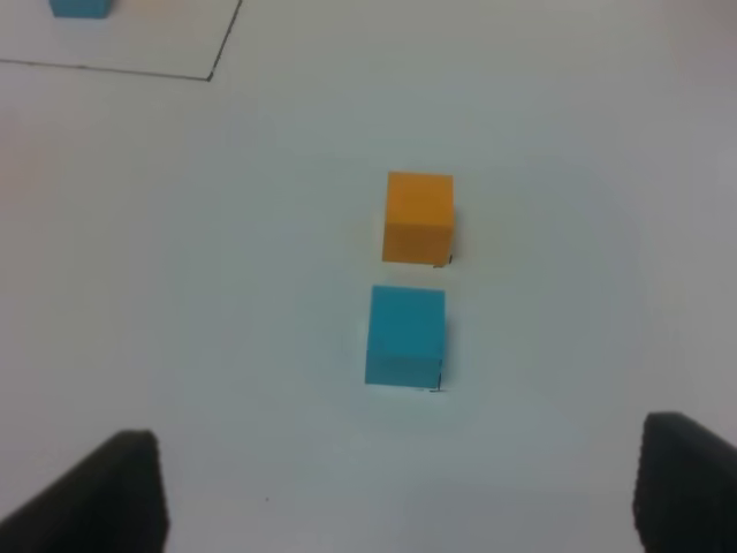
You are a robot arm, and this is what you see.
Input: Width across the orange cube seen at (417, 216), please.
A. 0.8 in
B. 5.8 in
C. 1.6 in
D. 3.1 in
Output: C.
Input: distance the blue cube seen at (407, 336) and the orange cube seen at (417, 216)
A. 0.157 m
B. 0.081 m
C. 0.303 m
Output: B.
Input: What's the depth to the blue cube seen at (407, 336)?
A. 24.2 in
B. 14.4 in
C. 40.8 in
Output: B.
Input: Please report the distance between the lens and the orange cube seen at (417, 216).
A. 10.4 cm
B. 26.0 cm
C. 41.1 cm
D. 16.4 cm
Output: C.
